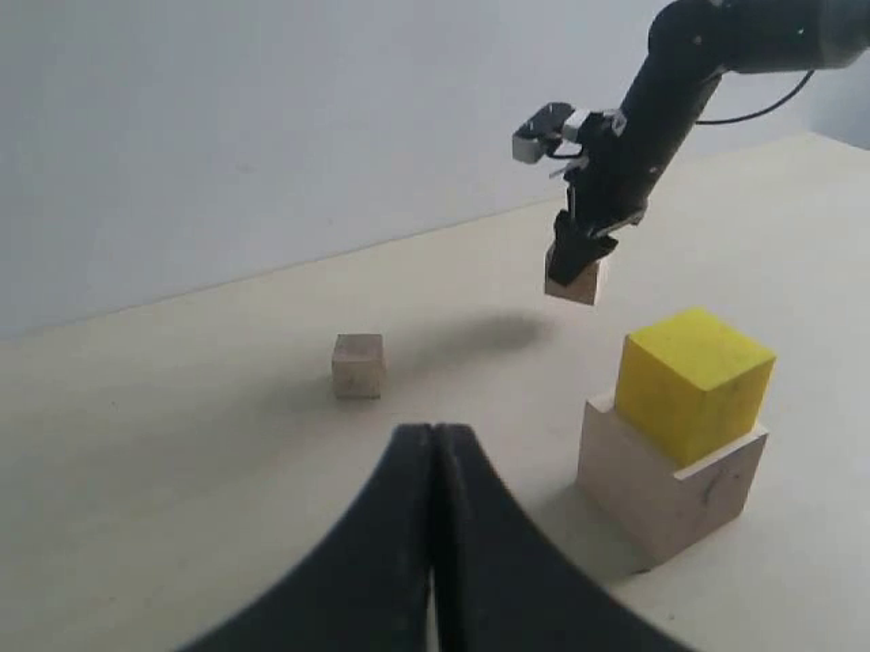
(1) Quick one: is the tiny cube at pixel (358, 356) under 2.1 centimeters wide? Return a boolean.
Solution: false
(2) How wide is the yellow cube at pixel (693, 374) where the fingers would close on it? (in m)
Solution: It's about 0.089 meters across.
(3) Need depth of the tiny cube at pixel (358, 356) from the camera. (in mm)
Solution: The camera is 556 millimeters from the tiny cube at pixel (358, 356).
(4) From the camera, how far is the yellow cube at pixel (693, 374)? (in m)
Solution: About 0.374 meters.
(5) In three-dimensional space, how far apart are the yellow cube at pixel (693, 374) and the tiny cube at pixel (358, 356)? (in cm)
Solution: The distance is about 27.6 centimeters.
